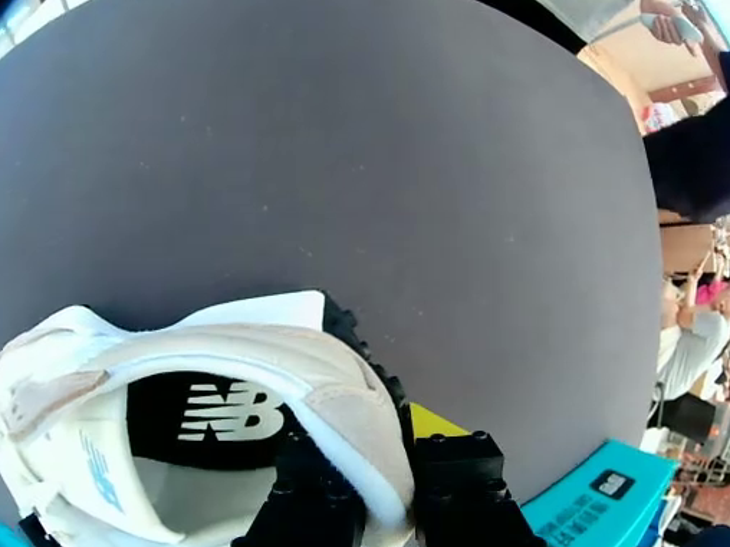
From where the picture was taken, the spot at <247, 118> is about 7 inches away.
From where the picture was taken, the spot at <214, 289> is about 7 inches away.
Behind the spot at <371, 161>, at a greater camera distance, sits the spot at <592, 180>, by 4 inches.
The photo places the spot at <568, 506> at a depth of 9 inches.
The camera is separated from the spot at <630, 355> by 13 inches.
